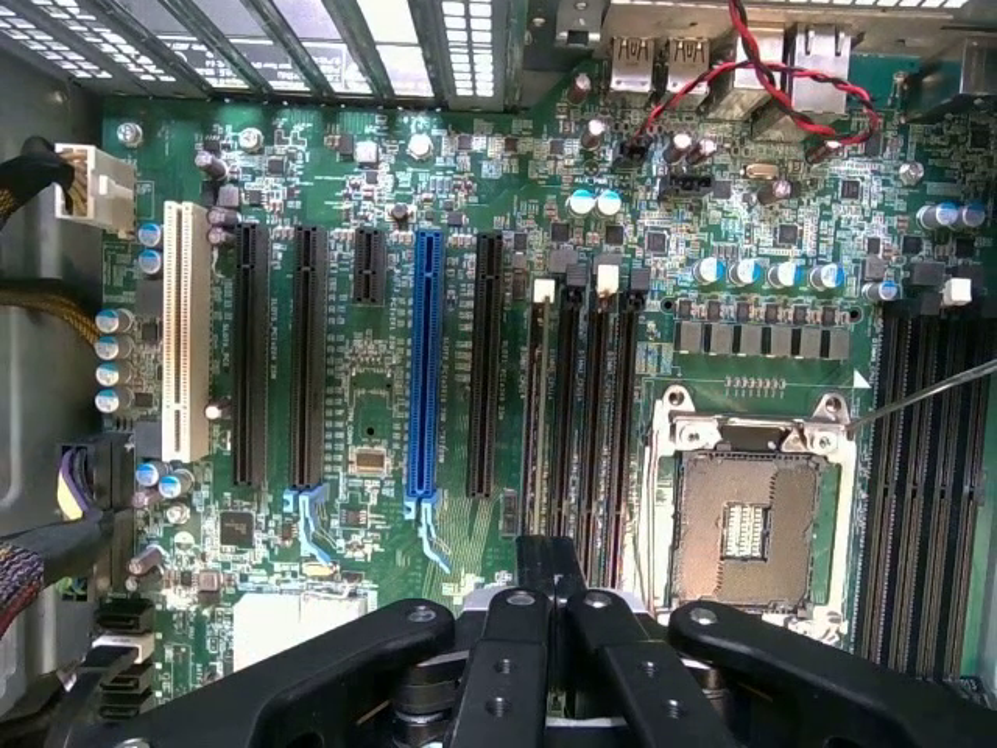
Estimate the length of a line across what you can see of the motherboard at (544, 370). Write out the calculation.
True size ≈ 27.4 cm
Edges: (98, 402), (880, 346)
Size in the image = √((880 − 98)² + (402 − 346)²) = 784 px
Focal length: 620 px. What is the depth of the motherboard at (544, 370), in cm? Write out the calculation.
Distance from the camera = focal length × true size / size in the image = 620 × 27.4 / 784 = 21.7 cm
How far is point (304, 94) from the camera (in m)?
0.204
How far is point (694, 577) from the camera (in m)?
0.220
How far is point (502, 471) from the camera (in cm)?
22.0
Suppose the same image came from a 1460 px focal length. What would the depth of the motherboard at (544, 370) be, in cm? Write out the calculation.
Distance from the camera = focal length × true size / size in the image = 1460 × 27.4 / 784 = 51.0 cm
